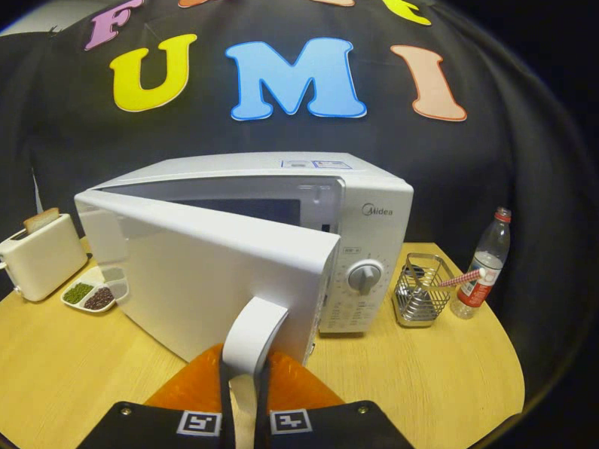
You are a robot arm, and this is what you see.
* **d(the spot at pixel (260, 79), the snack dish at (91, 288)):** 0.708 meters
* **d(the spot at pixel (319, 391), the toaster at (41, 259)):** 0.596 meters
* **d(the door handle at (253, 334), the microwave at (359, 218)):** 0.157 meters
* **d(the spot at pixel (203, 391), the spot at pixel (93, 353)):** 0.333 meters
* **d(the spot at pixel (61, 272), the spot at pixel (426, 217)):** 0.920 meters
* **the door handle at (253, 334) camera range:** 0.101 meters
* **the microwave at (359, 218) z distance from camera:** 0.223 meters
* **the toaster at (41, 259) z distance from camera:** 0.300 meters
